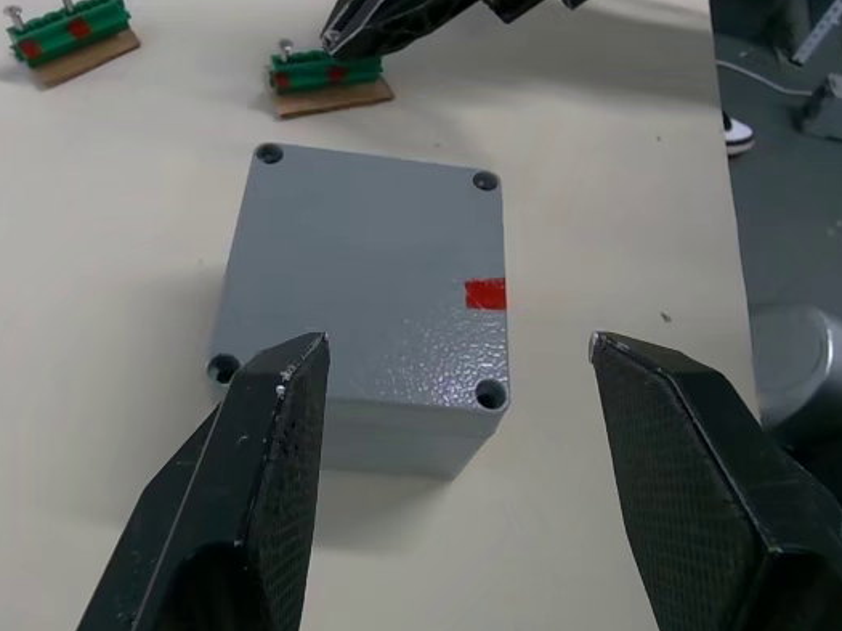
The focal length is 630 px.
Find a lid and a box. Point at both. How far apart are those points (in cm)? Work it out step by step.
Lid: at (353, 249), depth ≈ 16.6 cm
Box: at (369, 296), depth ≈ 16.0 cm
Gap in the image plane ≈ 1.3 cm
Depth gap = 16.6 - 16.0 = 0.6 cm
Straight-line distance = sqrt(gap in the image plane^2 + depth gap^2) = sqrt(1.3^2 + 0.6^2) = 1.4 cm
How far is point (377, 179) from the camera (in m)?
0.178
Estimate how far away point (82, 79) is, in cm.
26.3
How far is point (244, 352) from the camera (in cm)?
14.7
